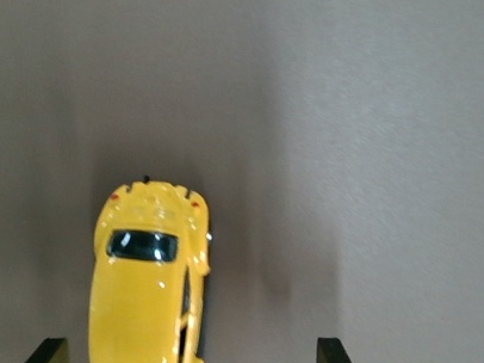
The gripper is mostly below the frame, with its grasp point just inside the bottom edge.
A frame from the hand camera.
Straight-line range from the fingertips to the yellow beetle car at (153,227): five centimetres.
